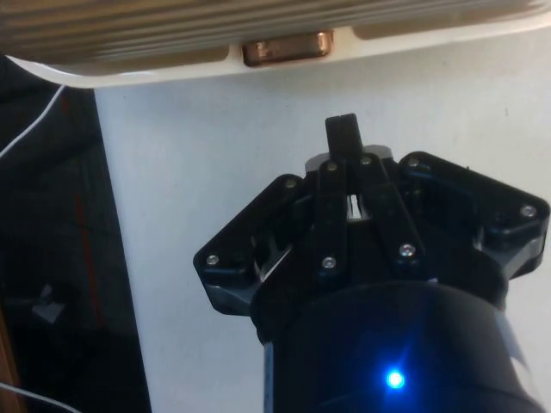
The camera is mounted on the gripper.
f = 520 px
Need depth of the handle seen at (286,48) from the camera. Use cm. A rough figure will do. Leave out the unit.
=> 24
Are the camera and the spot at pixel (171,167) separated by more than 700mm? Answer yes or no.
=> No
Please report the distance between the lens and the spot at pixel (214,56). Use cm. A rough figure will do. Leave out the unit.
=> 26
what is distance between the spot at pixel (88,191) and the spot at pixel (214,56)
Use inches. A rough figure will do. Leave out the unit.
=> 51
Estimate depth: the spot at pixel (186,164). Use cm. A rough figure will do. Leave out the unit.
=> 45
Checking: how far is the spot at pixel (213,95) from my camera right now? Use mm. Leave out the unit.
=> 417
